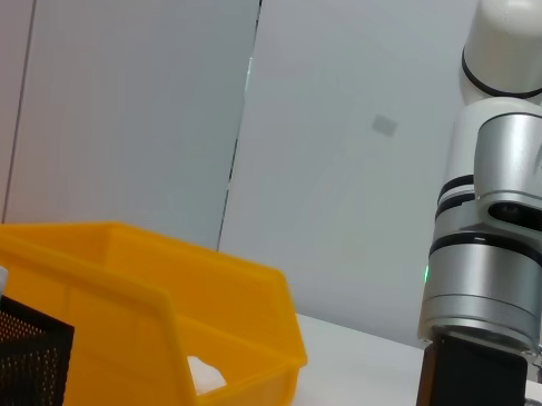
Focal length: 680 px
Tell me how far into the scene pixel (106,305) sits, measured from the camera.
Options: 24.2 cm | 44.8 cm | 13.0 cm | 7.0 cm
44.8 cm
depth from camera for pixel (126,175)
Options: 71.9 cm | 49.5 cm
71.9 cm
What depth does the camera see pixel (434,83) at?
Options: 39.8 cm | 394.7 cm | 183.8 cm | 85.5 cm
85.5 cm
